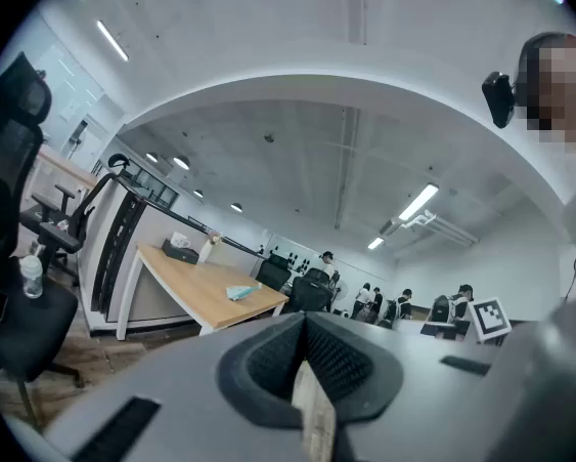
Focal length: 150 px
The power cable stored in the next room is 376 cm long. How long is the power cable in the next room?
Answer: 376 cm
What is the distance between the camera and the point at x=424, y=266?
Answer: 3.13 m from the camera.
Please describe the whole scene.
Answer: This is a wide, tilted view of a bright office with white walls and a white ceiling. A dark gripper is at the bottom of the view, with a wooden-topped table and black office chairs beyond it. Several people are in the background, and part of another person's head shows at the upper right.
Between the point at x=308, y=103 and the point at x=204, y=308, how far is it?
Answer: roughly 3.13 m
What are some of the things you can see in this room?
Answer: There are office chairs, a wooden-topped table, ceiling lights, a black-and-white marker, a clear bottle and several people.
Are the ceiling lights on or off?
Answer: The ceiling lights are on.
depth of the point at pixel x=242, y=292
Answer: 0.79 m, roughly.
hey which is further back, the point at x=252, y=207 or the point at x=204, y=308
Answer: The point at x=252, y=207.
